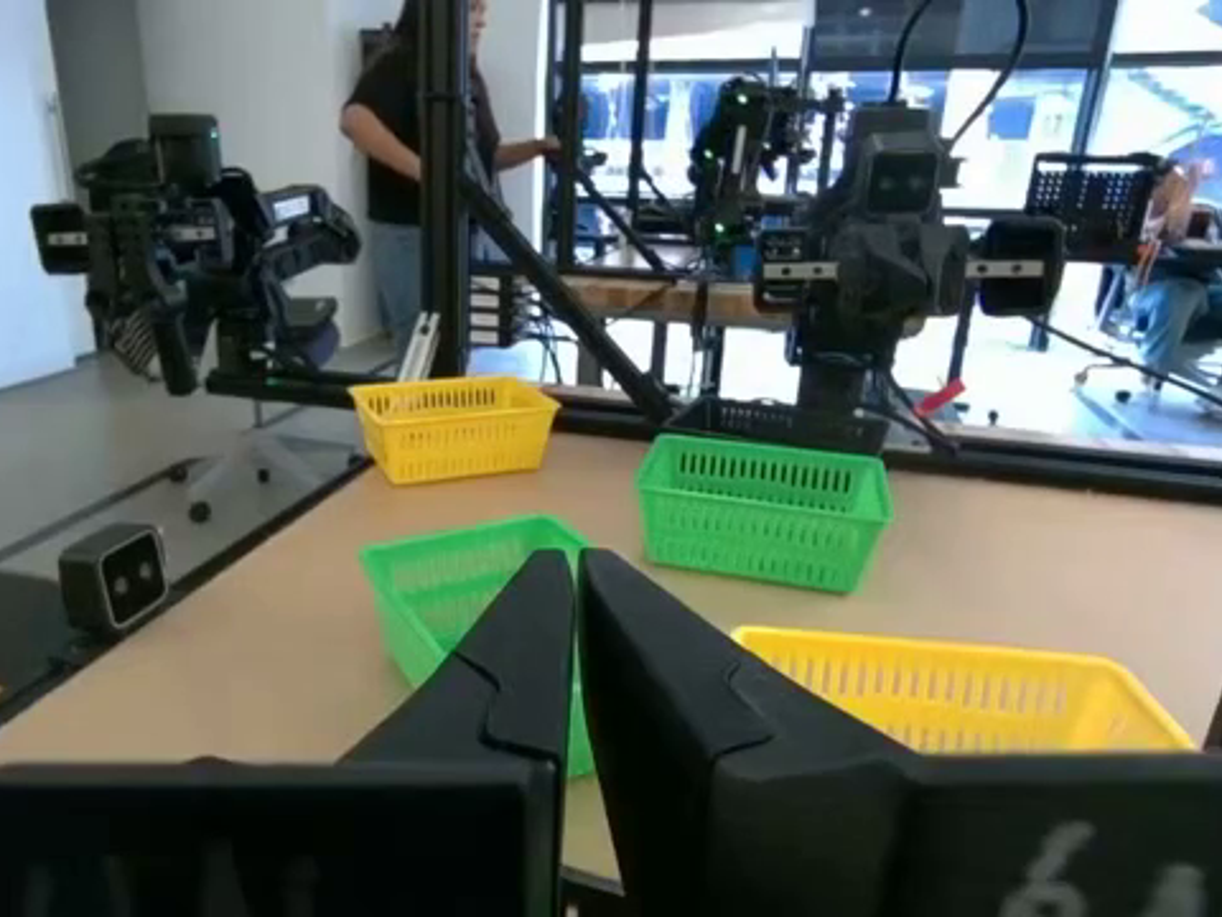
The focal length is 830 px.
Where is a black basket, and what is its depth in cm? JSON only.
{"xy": [762, 421], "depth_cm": 71.0}
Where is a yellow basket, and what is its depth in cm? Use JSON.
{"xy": [961, 699], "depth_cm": 34.6}
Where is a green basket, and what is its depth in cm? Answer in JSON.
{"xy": [767, 513], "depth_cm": 49.9}
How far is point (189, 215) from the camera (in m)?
0.632
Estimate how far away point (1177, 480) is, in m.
0.625
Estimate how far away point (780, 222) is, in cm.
56.0
